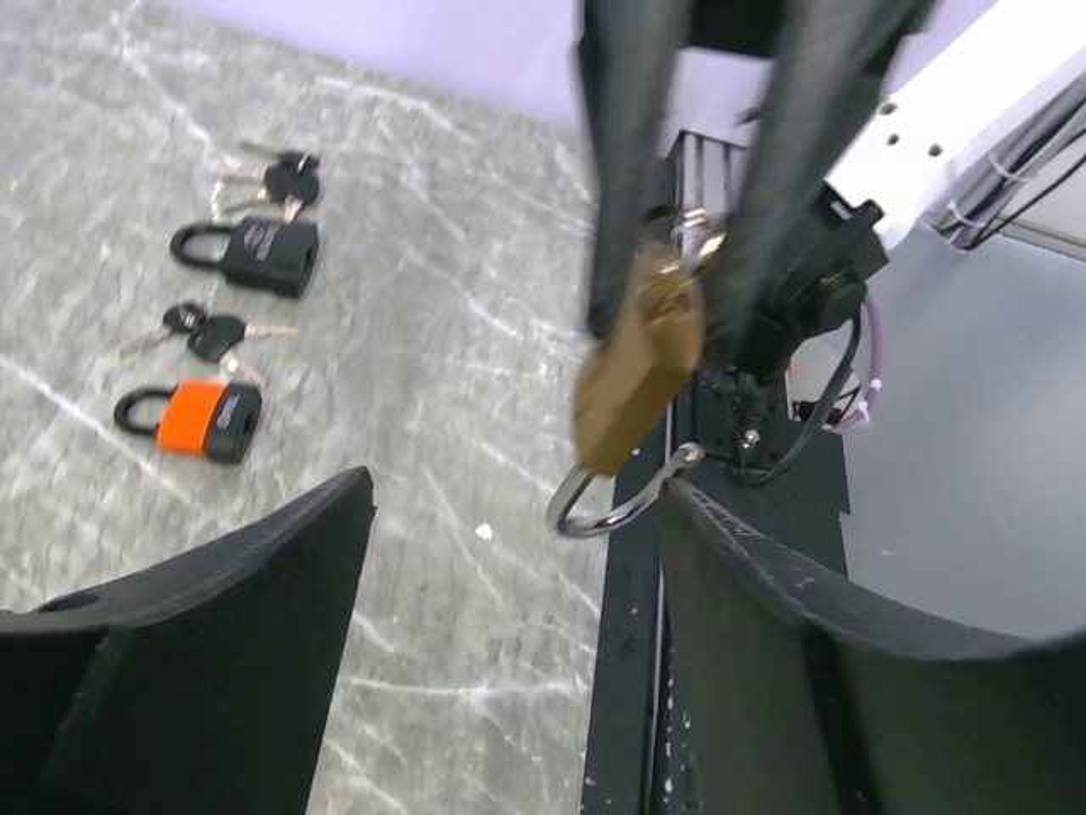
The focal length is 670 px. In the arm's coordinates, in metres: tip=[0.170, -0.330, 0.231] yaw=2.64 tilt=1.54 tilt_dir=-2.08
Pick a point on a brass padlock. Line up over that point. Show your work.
Brass padlock: at (628, 382)
Spot straight below the gripper: (514, 490)
Gap right in the picture ≈ 0.013 m
Gap up in the picture ≈ -0.004 m
Picture right, in the arm's axes = (cos(yaw), sin(yaw)) = (cos(2.64), sin(2.64)) = (-0.877, 0.481)
Picture up, in the arm's axes = (-sin(yaw), cos(yaw)) = (-0.481, -0.877)
Move = gap right * picture right + gap up * picture up = 0.013 * (-0.877, 0.481) + (-0.004) * (-0.481, -0.877) = (-0.009, 0.010) m
New position = tip + move = (0.170, -0.330) + (-0.009, 0.010) = (0.161, -0.320) m
Length of the move = sqrt((-0.009)^2 + 0.010^2) = 0.013 m
Lined up before the move (within 0.02 m)? 0.013 < 0.02, so yes
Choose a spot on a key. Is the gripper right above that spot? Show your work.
Key: at (182, 318)
Spot straight below the gripper: (514, 490)
Gap right in the picture ≈ -0.182 m
Gap up in the picture ≈ 0.213 m
Picture right, in the arm's axes = (cos(yaw), sin(yaw)) = (cos(2.64), sin(2.64)) = (-0.877, 0.481)
Picture up, in the arm's axes = (-sin(yaw), cos(yaw)) = (-0.481, -0.877)
Move = gap right * picture right + gap up * picture up = -0.182 * (-0.877, 0.481) + 0.213 * (-0.481, -0.877) = (0.057, -0.274) m
New position = tip + move = (0.170, -0.330) + (0.057, -0.274) = (0.227, -0.604) m
Length of the move = sqrt(0.057^2 + (-0.274)^2) = 0.280 m
Lined up (within 0.02 m)? 0.280 >= 0.02, so no
